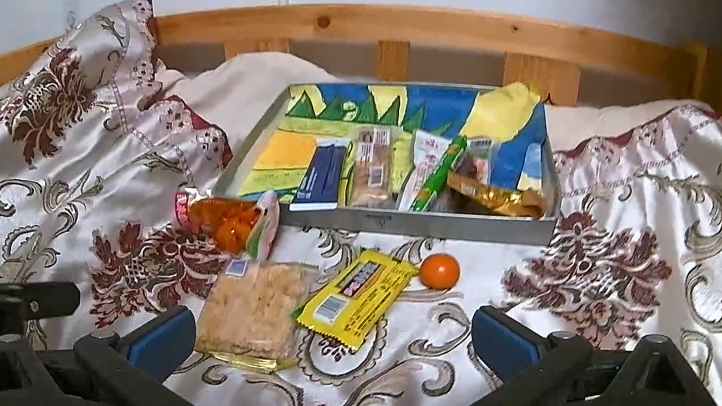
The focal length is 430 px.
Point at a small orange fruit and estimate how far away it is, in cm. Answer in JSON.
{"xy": [440, 271], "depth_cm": 33.3}
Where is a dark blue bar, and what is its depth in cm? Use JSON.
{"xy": [320, 178], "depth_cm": 43.4}
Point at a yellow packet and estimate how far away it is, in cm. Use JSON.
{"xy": [358, 299], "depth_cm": 31.7}
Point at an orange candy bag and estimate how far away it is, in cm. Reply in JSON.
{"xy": [229, 221], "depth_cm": 38.9}
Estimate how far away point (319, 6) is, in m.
0.586
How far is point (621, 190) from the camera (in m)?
0.380
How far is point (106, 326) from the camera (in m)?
0.295
